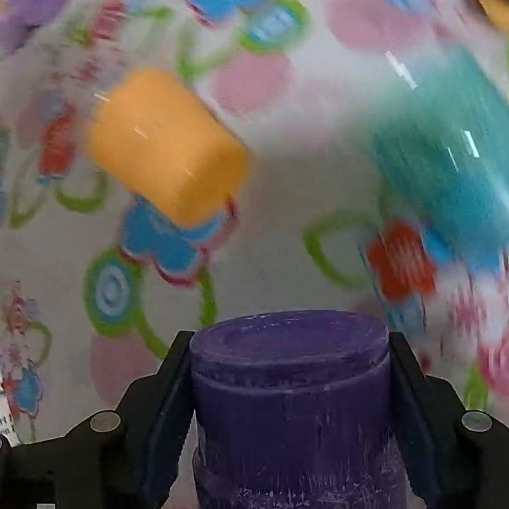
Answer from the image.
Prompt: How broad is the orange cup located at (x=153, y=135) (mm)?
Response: ~59 millimetres

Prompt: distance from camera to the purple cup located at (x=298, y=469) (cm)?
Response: ~8.1 centimetres

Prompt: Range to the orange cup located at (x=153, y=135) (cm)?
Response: ~18.9 centimetres

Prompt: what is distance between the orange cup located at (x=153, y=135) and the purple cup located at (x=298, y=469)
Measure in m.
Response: ~0.163 metres

